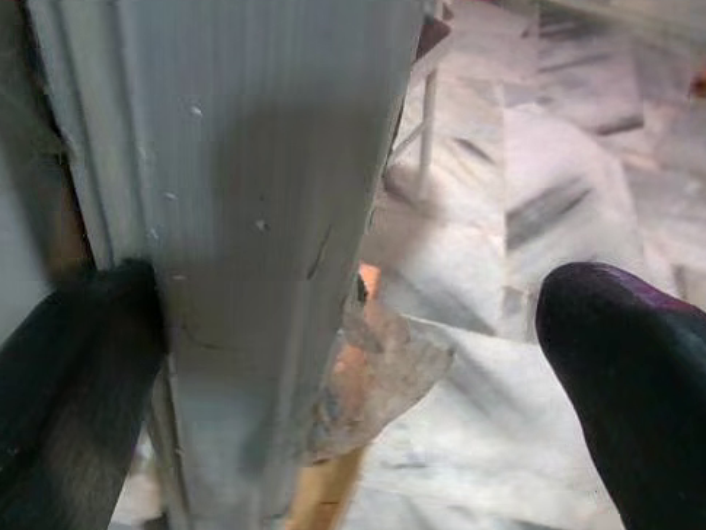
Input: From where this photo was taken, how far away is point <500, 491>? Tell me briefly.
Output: Point <500, 491> is at a depth of 0.899m.
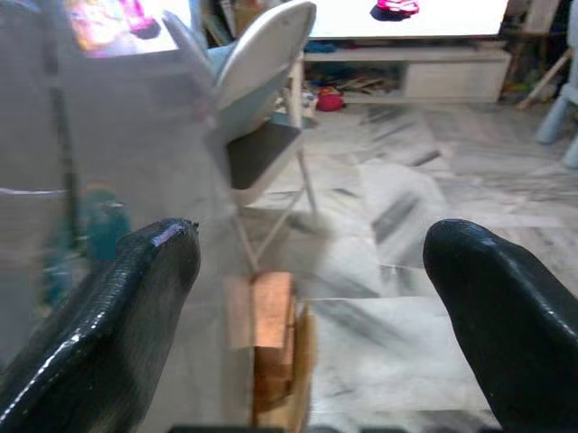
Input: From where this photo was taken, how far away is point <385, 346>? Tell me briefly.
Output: Point <385, 346> is at a depth of 0.941m.
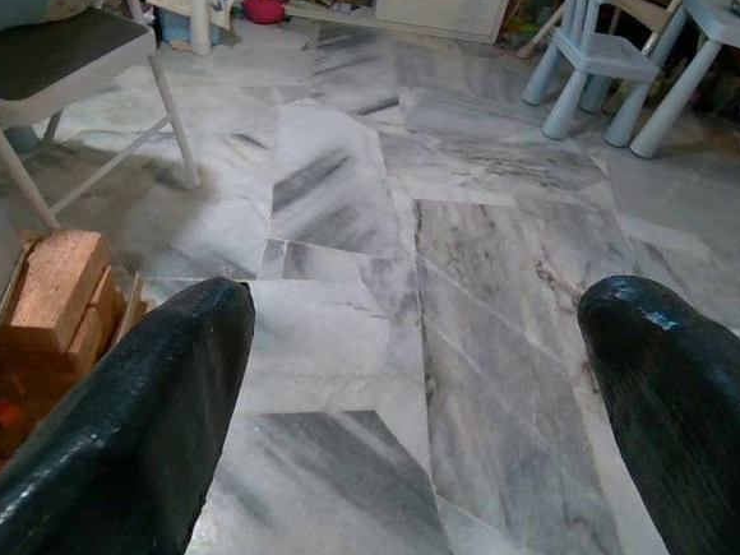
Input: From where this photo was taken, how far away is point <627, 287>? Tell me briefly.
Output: Point <627, 287> is at a depth of 0.091m.
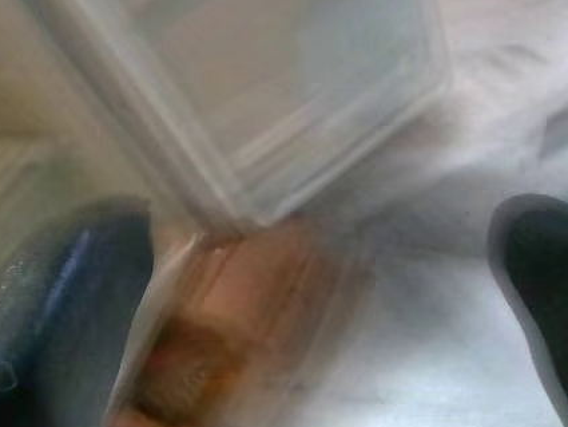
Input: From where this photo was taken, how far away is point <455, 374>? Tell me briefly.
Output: Point <455, 374> is at a depth of 0.808m.
